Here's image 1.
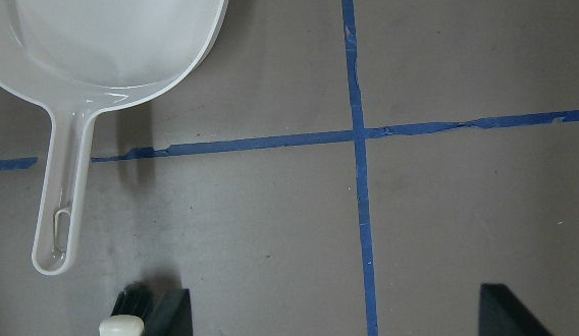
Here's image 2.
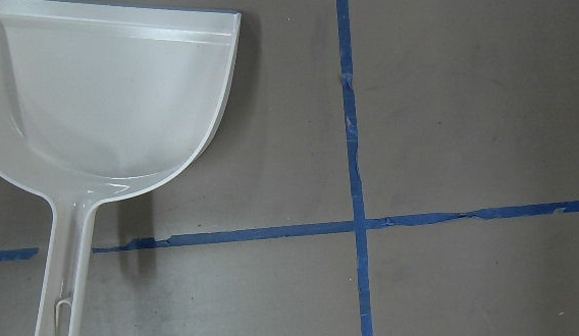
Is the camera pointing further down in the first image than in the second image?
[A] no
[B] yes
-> [B] yes
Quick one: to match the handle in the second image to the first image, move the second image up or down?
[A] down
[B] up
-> [B] up
